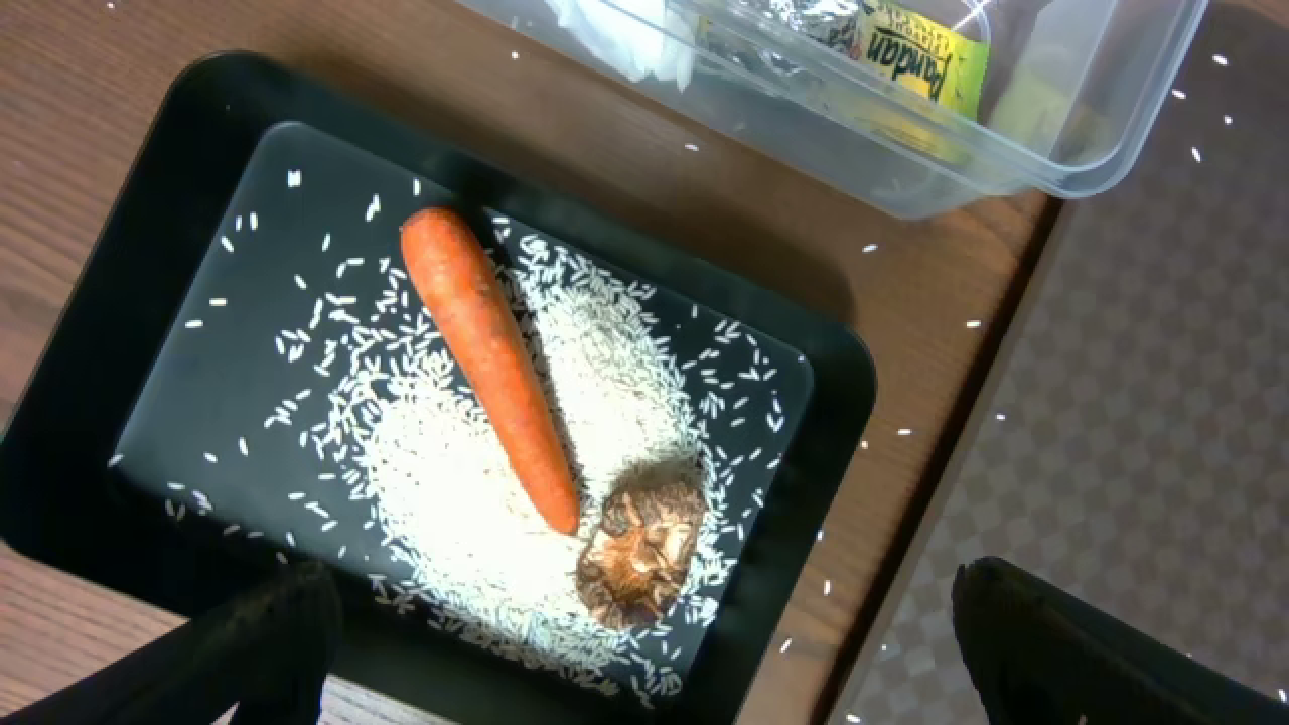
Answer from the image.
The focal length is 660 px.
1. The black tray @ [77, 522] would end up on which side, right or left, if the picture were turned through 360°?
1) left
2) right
1
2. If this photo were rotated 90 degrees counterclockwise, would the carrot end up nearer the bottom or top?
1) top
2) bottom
2
